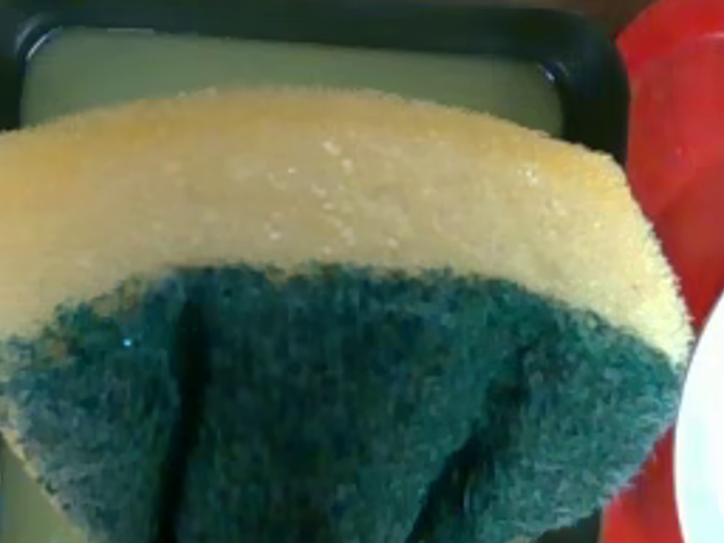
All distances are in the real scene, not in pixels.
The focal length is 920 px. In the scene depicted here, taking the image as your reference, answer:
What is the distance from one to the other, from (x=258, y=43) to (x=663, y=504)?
0.197 meters

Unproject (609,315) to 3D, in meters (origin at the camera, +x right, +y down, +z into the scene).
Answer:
(0.016, 0.003, 0.063)

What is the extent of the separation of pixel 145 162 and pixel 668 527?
0.284m

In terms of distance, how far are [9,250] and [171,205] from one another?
0.011 m

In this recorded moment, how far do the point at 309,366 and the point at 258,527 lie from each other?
0.015 m

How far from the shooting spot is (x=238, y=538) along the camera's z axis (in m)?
0.068

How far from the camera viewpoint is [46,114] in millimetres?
284

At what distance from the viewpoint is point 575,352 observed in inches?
2.47

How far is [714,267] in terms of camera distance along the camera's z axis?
30.5cm

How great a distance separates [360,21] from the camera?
272 millimetres

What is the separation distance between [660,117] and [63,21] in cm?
19.2

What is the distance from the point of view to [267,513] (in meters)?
0.067

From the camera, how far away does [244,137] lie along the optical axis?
6.0 centimetres

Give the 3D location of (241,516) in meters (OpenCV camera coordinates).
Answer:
(-0.009, 0.018, 0.067)

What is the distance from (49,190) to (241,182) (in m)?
0.013

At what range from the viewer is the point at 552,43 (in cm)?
26.8

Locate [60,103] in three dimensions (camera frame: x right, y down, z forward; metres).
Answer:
(-0.095, -0.053, 0.285)

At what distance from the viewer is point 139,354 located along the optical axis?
5.8cm
